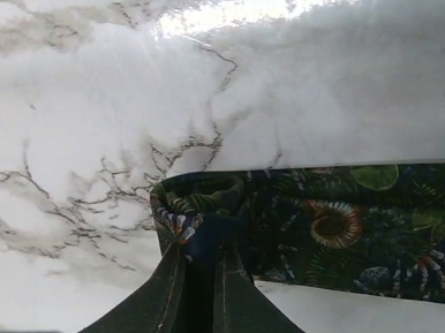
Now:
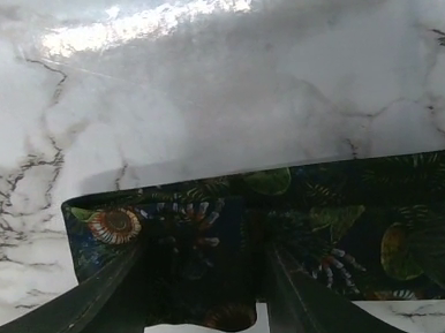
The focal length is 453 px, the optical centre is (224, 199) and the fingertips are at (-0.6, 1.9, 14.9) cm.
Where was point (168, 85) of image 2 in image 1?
[335, 82]
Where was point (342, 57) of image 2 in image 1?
out of view
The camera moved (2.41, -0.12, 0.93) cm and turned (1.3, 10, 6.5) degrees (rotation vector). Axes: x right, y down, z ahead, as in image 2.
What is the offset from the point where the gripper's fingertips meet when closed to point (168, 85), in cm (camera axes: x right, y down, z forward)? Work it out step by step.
Match in image 1: (335, 82)
Lens distortion: small
With the camera's turn undone = (335, 82) rotated by (-1.3, -10, -6.5) degrees = (241, 89)
Parallax in x = 241 − 168 = 73 px
Pixels from centre = 241 − 224 = 17 px
Depth = (focal length × move right − pixels from centre × move ahead) ÷ parallax = (453 × 2.41 − 17 × 0.93) ÷ 73 = (1091.73 − 15.81) ÷ 73 = 1075.92 ÷ 73 = 14.7 cm
Right of the camera = (x − centre x) × depth ÷ focal length = (168 − 224) × 14.7 ÷ 453 = -1.8 cm
Down from the camera = (y − centre y) × depth ÷ focal length = (85 − 199) × 14.7 ÷ 453 = -3.7 cm
Offset = (right, down, depth) − fingertips = (-1.8, -3.7, 14.7) − (-0.6, 1.9, 14.9) = (-1.2, -5.6, -0.2) cm
Is that point where the fingertips would close? no
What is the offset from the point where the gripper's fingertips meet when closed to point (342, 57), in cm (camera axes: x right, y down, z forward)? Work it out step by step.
Match in image 1: out of view, so can't triangulate
Estimated depth ≈ 13.9 cm
Right of the camera = (x − centre x) × depth ÷ focal length = (342 − 224) × 13.9 ÷ 453 = 3.6 cm
Down from the camera = (y − centre y) × depth ÷ focal length = (57 − 199) × 13.9 ÷ 453 = -4.4 cm
Offset = (right, down, depth) − fingertips = (3.6, -4.4, 13.9) − (-0.6, 1.9, 14.9) = (4.2, -6.3, -1.0) cm
Is that point where the fingertips would close? no
